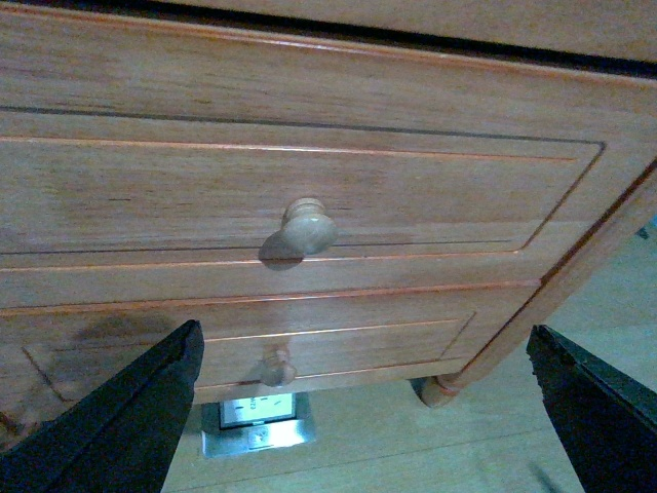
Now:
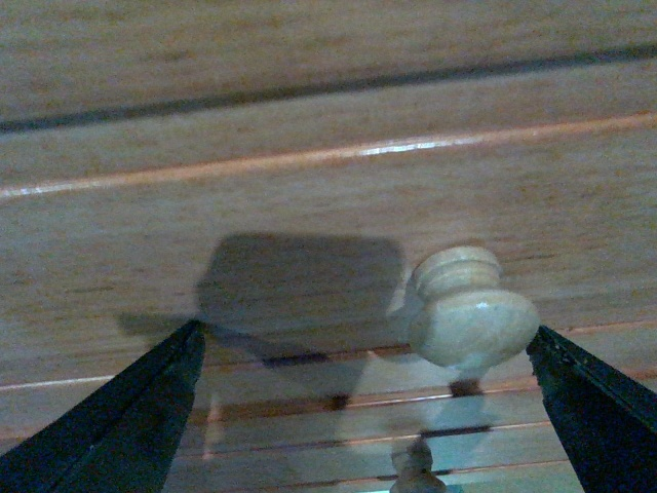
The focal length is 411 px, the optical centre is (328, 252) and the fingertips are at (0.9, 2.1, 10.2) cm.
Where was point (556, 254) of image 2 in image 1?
[352, 208]
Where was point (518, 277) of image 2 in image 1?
[335, 218]
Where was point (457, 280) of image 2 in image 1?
[304, 211]
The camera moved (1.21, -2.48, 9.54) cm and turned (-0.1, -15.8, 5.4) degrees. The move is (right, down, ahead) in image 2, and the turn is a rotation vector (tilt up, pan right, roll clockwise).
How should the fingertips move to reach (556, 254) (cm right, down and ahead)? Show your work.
Same point in image 1: (352, 208)
Lens distortion: small
Corrected for the turn = (352, 208) rotated by (0.1, 15.8, -5.4) degrees = (466, 197)
Parallax in x = 466 - 556 = -90 px
Pixels from centre = 466 - 328 = 138 px
Depth = (focal length * move right - pixels from centre * move ahead) / parallax = (411 * 1.21 - 138 * 9.54) / (-90) = (497.31 - 1316.52) / (-90) = -819.21 / (-90) = 9.1 cm
Right of the camera = (x - centre x) * depth / focal length = (556 - 328) * 9.1 / 411 = 5.0 cm
Down from the camera = (y - centre y) * depth / focal length = (254 - 252) * 9.1 / 411 = 0.0 cm
From the fingertips = (right, down, depth) - fingertips = (5.0, 0.0, 9.1) - (0.9, 2.1, 10.2) = (4.1, -2.1, -1.1) cm
If I closed now, would that point be between the fingertips? no
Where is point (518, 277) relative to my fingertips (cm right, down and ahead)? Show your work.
Same point in image 1: (335, 218)
Lens distortion: small
Corrected for the turn = (335, 218) rotated by (0.1, 15.8, -5.4) degrees = (448, 210)
Parallax in x = 448 - 518 = -70 px
Pixels from centre = 448 - 328 = 120 px
Depth = (focal length * move right - pixels from centre * move ahead) / parallax = (411 * 1.21 - 120 * 9.54) / (-70) = (497.31 - 1144.8) / (-70) = -647.49 / (-70) = 9.2 cm
Right of the camera = (x - centre x) * depth / focal length = (518 - 328) * 9.2 / 411 = 4.3 cm
Down from the camera = (y - centre y) * depth / focal length = (277 - 252) * 9.2 / 411 = 0.6 cm
From the fingertips = (right, down, depth) - fingertips = (4.3, 0.6, 9.2) - (0.9, 2.1, 10.2) = (3.4, -1.5, -1.0) cm
If I closed now, would that point be between the fingertips? no
